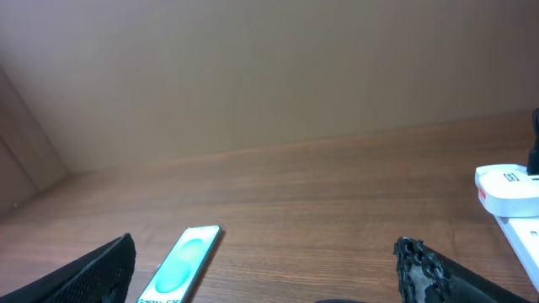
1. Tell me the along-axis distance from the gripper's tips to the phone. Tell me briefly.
17.9 cm forward.
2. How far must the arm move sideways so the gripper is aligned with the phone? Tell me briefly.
12.1 cm left, approximately.
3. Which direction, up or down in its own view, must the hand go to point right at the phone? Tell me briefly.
Down, in the camera frame.
